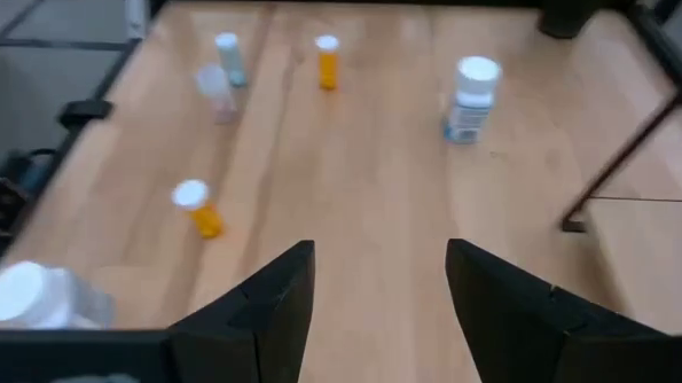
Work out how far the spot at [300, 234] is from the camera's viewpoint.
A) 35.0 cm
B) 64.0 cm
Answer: A
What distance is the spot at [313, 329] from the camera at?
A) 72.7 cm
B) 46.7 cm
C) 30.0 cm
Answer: C
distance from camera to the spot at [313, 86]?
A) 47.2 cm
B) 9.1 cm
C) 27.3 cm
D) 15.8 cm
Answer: A
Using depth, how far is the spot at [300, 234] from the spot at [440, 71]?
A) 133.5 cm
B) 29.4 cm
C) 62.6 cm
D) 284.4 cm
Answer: B
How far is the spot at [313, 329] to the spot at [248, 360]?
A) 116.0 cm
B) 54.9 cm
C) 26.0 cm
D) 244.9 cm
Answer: C
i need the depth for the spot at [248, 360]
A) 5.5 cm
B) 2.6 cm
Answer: A
